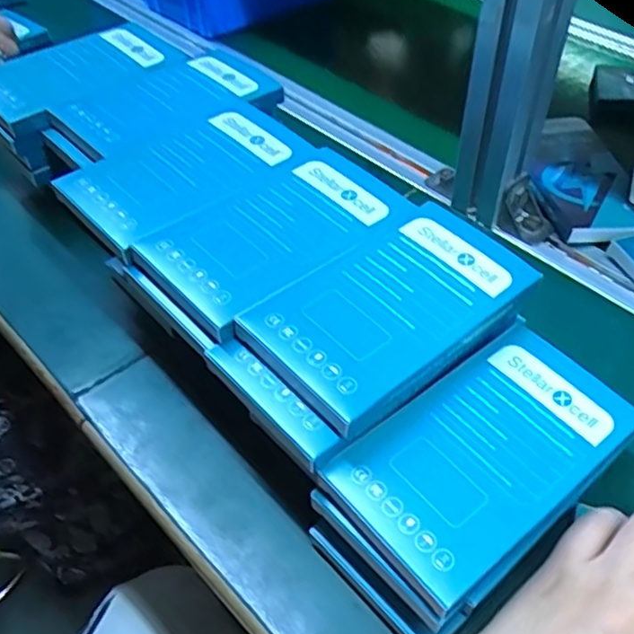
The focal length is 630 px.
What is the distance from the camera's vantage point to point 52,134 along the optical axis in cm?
43.5

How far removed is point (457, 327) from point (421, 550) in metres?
0.103

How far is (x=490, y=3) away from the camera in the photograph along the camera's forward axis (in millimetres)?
378

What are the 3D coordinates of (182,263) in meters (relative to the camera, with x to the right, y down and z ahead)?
(-0.065, -0.026, 0.320)

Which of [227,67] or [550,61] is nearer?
[550,61]

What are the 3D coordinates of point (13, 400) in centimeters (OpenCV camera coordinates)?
(-26.3, 7.5, 57.0)

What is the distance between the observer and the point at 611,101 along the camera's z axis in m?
0.575

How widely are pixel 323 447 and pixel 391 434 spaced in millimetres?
35

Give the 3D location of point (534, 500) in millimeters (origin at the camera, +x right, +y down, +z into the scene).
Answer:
(92, 77, 255)

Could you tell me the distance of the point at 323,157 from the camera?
38.3cm

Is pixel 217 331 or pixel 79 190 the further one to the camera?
pixel 79 190

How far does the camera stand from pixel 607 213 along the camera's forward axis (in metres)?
0.452

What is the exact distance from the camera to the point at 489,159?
1.410 ft

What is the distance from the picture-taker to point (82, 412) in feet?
1.180

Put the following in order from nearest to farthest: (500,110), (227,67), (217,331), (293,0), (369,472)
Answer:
(369,472) → (217,331) → (500,110) → (227,67) → (293,0)

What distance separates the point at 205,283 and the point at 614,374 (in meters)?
0.241

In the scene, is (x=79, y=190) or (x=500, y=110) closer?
(x=79, y=190)

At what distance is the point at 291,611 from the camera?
0.279 m

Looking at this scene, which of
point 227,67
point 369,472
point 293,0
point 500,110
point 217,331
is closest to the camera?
point 369,472

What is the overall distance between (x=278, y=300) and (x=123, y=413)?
0.401 feet

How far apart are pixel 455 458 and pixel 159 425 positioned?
0.169m

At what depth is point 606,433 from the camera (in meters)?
0.276

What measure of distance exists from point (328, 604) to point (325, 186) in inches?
8.68
